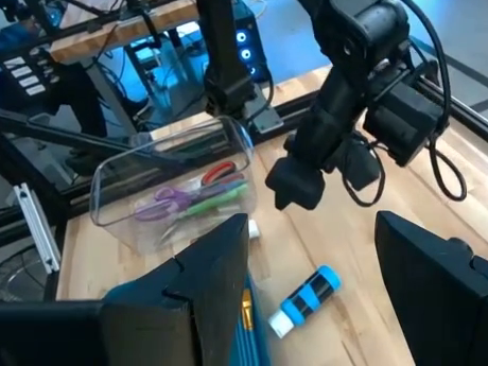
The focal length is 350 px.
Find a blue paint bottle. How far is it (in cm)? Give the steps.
Position in the image: (301, 303)
Endpoints: (274, 330), (333, 272)
Apparent size = √((333 - 274)² + (330 - 272)²) = 83 px
Real size ≈ 9.8 cm
Distance = focal length · real size / apparent size = 350 · 9.8 / 83 = 41.3 cm
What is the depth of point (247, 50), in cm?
228.9
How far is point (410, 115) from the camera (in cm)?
33.0
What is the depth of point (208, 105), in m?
0.628
